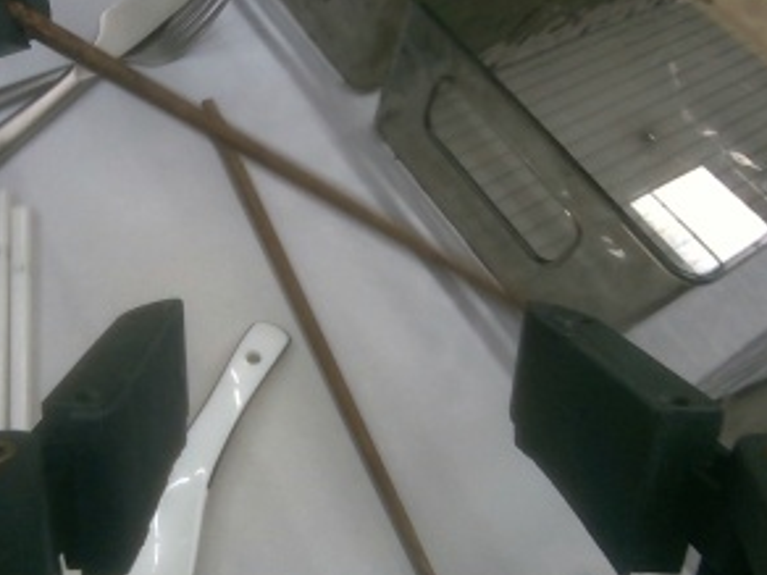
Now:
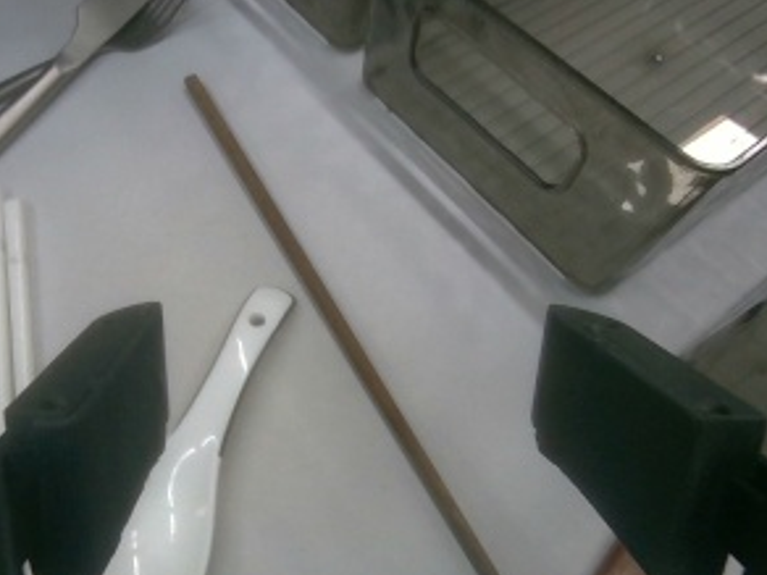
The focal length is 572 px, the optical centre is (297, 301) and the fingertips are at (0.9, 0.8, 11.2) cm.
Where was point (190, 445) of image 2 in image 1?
[182, 474]
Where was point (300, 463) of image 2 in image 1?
[282, 500]
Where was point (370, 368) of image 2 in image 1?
[356, 413]
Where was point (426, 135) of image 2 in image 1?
[429, 187]
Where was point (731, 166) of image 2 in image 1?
[709, 275]
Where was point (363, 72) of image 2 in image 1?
[376, 116]
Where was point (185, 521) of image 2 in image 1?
[168, 551]
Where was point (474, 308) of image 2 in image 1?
[457, 363]
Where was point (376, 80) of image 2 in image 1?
[387, 125]
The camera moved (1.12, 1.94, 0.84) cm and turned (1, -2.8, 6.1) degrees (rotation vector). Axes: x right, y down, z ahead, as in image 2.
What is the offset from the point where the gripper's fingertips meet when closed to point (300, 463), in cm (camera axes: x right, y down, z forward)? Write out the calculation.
Match in image 1: (282, 500)
Lens distortion: small
With the camera's turn undone = (282, 500) rotated by (-1, 2.8, -6.1) degrees = (332, 510)
Parallax in y = 510 - 463 = 47 px
Pixels from centre = 510 - 301 = 209 px
Depth = (focal length × move down - pixels from centre × move ahead) / parallax = (572 × 1.94 - 209 × 0.84) / 47 = (1109.68 - 175.56) / 47 = 934.12 / 47 = 19.9 cm
Right of the camera = (x - centre x) × depth / focal length = (300 - 297) × 19.9 / 572 = 0.1 cm
Down from the camera = (y - centre y) × depth / focal length = (463 - 301) × 19.9 / 572 = 5.6 cm
Offset = (right, down, depth) - fingertips = (0.1, 5.6, 19.9) - (0.9, 0.8, 11.2) = (-0.8, 4.8, 8.7) cm
Would the fingertips close on that exact spot? no
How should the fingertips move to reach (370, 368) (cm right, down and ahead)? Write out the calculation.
Match in image 1: (356, 413)
Lens distortion: small
With the camera's turn undone = (356, 413) rotated by (-1, 2.8, -6.1) degrees = (397, 416)
Parallax in y = 416 - 368 = 48 px
Pixels from centre = 416 - 301 = 115 px
Depth = (focal length × move down - pixels from centre × move ahead) / parallax = (572 × 1.94 - 115 × 0.84) / 48 = (1109.68 - 96.6) / 48 = 1013.08 / 48 = 21.1 cm
Right of the camera = (x - centre x) × depth / focal length = (370 - 297) × 21.1 / 572 = 2.7 cm
Down from the camera = (y - centre y) × depth / focal length = (368 - 301) × 21.1 / 572 = 2.5 cm
Offset = (right, down, depth) - fingertips = (2.7, 2.5, 21.1) - (0.9, 0.8, 11.2) = (1.8, 1.7, 9.9) cm
Would the fingertips close on that exact spot? no
